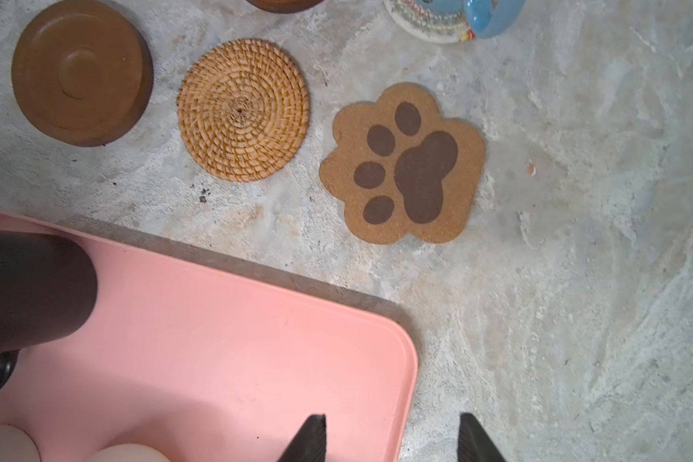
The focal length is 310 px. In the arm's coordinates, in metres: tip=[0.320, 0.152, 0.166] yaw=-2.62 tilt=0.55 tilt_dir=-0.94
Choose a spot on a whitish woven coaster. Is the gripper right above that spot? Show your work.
Whitish woven coaster: at (242, 101)
Going straight down, the gripper lands at: (392, 339)
Offset right in the image ≈ -0.120 m
Offset up in the image ≈ 0.176 m
Image right, in the arm's axes = (cos(yaw), sin(yaw)) = (cos(-2.62), sin(-2.62)) = (-0.867, -0.498)
Image up, in the arm's axes = (-sin(yaw), cos(yaw)) = (0.498, -0.867)
Move = offset right · image right + offset up · image up = -0.120 · (-0.867, -0.498) + 0.176 · (0.498, -0.867) = (0.192, -0.093) m
Goal = tip + move = (0.320, 0.152) + (0.192, -0.093) = (0.512, 0.059) m
Length of the move = √(0.192² + (-0.093)²) = 0.213 m
Lined up (within 0.02 m)? 0.213 ≥ 0.02, so no
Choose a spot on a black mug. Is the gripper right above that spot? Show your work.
Black mug: at (24, 279)
Going straight down, the gripper lands at: (392, 339)
Offset right in the image ≈ -0.246 m
Offset up in the image ≈ 0.044 m
Image right, in the arm's axes = (cos(yaw), sin(yaw)) = (cos(-2.62), sin(-2.62)) = (-0.867, -0.498)
Image up, in the arm's axes = (-sin(yaw), cos(yaw)) = (0.498, -0.867)
Move = offset right · image right + offset up · image up = -0.246 · (-0.867, -0.498) + 0.044 · (0.498, -0.867) = (0.235, 0.084) m
Goal = tip + move = (0.320, 0.152) + (0.235, 0.084) = (0.555, 0.236) m
Length of the move = √(0.235² + 0.084²) = 0.250 m
Lined up (within 0.02 m)? 0.250 ≥ 0.02, so no
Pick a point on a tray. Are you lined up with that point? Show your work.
Tray: at (205, 357)
Going straight down, the gripper lands at: (392, 339)
Offset right in the image ≈ -0.150 m
Offset up in the image ≈ -0.014 m
Image right, in the arm's axes = (cos(yaw), sin(yaw)) = (cos(-2.62), sin(-2.62)) = (-0.867, -0.498)
Image up, in the arm's axes = (-sin(yaw), cos(yaw)) = (0.498, -0.867)
Move = offset right · image right + offset up · image up = -0.150 · (-0.867, -0.498) + (-0.014) · (0.498, -0.867) = (0.123, 0.087) m
Goal = tip + move = (0.320, 0.152) + (0.123, 0.087) = (0.443, 0.239) m
Length of the move = √(0.123² + 0.087²) = 0.151 m
Lined up (within 0.02 m)? 0.151 ≥ 0.02, so no
